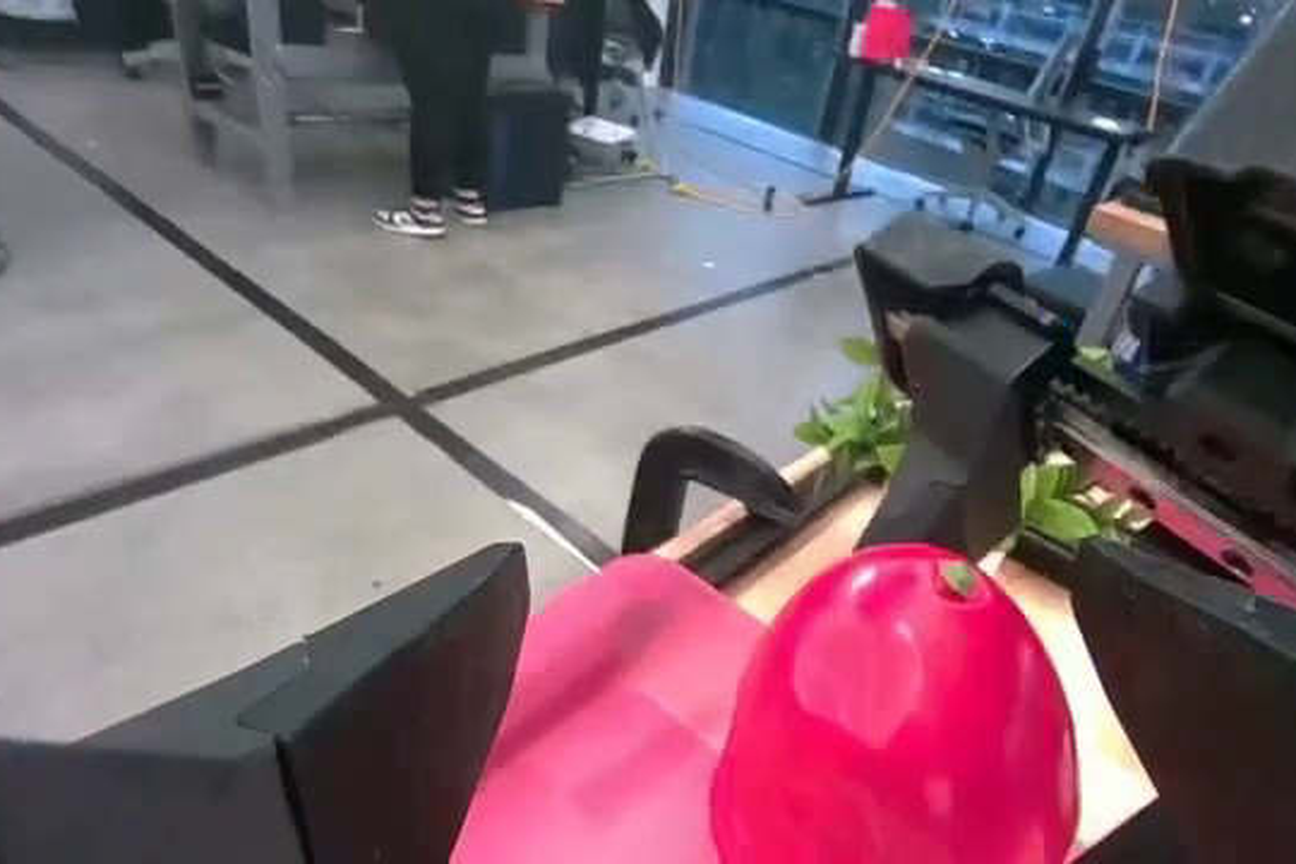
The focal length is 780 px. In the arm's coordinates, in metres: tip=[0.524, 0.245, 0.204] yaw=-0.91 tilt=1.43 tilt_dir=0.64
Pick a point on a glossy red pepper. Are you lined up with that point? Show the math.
Glossy red pepper: at (898, 759)
Spot straight below the gripper: (803, 608)
Offset right in the image ≈ 0.014 m
Offset up in the image ≈ -0.018 m
Image right, in the arm's axes = (cos(yaw), sin(yaw)) = (cos(-0.91), sin(-0.91)) = (0.614, -0.790)
Image up, in the arm's axes = (-sin(yaw), cos(yaw)) = (0.790, 0.614)
Move = offset right × image right + offset up × image up = 0.014 × (0.614, -0.790) + (-0.018) × (0.790, 0.614) = (-0.006, -0.022) m
New position = tip + move = (0.524, 0.245) + (-0.006, -0.022) = (0.518, 0.223) m
Length of the move = √((-0.006)² + (-0.022)²) = 0.023 m
Lined up (within 0.02 m)? 0.023 ≥ 0.02, so no
